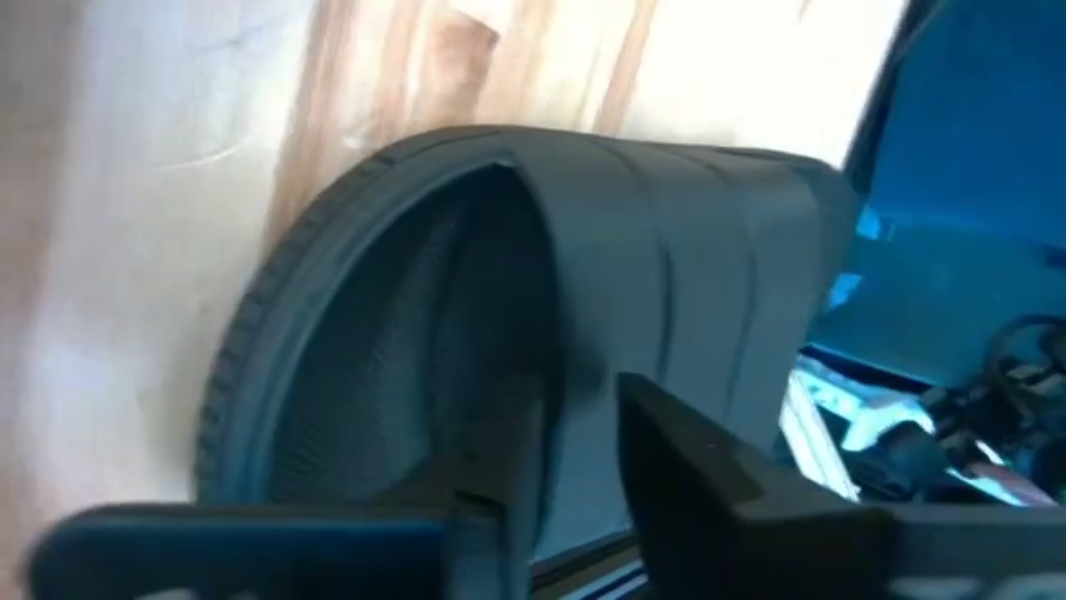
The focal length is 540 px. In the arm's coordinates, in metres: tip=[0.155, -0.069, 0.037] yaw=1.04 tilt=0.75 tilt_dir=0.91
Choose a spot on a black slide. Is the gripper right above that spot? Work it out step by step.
Black slide: pixel (517, 264)
Going straight down, the gripper lands at: (586, 398)
Error right in the picture ≈ 0.000 m
Error up in the picture ≈ 0.024 m
Picture right, in the arm's axes = (cos(yaw), sin(yaw)) = (cos(1.04), sin(1.04)) = (0.506, 0.862)
Picture up, in the arm's axes = (-sin(yaw), cos(yaw)) = (-0.862, 0.506)
Move = error right * picture right + error up * picture up = 0.000 * (0.506, 0.862) + 0.024 * (-0.862, 0.506) = (-0.021, 0.012) m
Goal = tip + move = (0.155, -0.069) + (-0.021, 0.012) = (0.134, -0.057) m
Length of the move = sqrt((-0.021)^2 + 0.012^2) = 0.024 m
Lined up (within 0.02 m)? 0.024 >= 0.02, so no
